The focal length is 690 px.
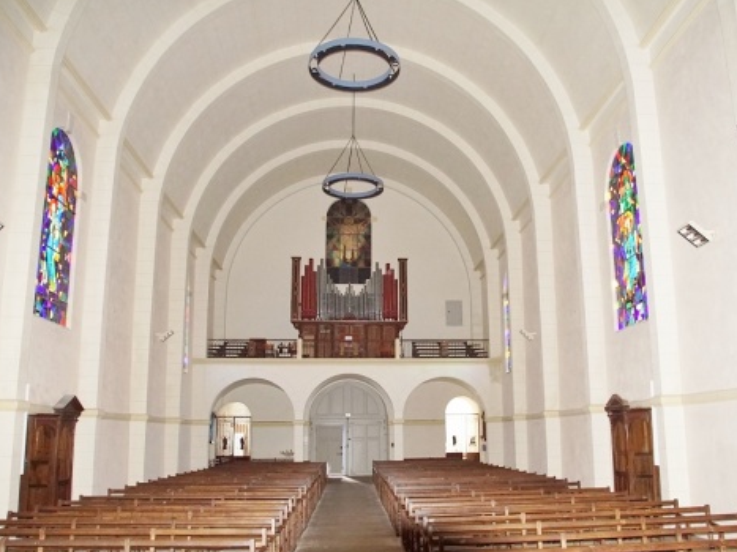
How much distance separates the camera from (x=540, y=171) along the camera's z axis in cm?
1643

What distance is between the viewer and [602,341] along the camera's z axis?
12942 millimetres

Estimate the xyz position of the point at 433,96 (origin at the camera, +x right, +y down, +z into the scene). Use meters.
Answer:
(1.73, -4.76, 18.38)

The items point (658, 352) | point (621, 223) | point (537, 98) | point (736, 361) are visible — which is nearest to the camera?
point (736, 361)

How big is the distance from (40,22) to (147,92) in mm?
3955

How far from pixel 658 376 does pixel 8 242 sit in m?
9.45

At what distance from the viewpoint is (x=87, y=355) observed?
1278cm

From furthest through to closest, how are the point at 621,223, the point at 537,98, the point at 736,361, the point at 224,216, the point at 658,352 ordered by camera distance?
1. the point at 224,216
2. the point at 537,98
3. the point at 621,223
4. the point at 658,352
5. the point at 736,361

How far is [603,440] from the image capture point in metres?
12.4

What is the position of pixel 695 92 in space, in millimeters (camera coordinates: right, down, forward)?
(4538, -2555, 9398)

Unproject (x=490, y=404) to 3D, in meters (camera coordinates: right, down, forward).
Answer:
(3.77, 3.99, 21.20)

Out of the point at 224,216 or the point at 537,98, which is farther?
the point at 224,216

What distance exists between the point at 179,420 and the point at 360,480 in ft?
25.3

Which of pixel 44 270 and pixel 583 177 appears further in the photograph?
pixel 583 177

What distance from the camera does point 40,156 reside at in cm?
1021

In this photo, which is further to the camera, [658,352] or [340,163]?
[340,163]

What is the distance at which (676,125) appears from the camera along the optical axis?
10.0 m

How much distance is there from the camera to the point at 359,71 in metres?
17.9

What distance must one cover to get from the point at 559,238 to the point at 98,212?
9748mm

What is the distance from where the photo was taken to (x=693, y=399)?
370 inches

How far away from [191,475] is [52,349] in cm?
486

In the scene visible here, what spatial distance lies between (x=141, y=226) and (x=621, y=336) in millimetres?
10609

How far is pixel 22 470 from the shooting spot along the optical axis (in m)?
10.3
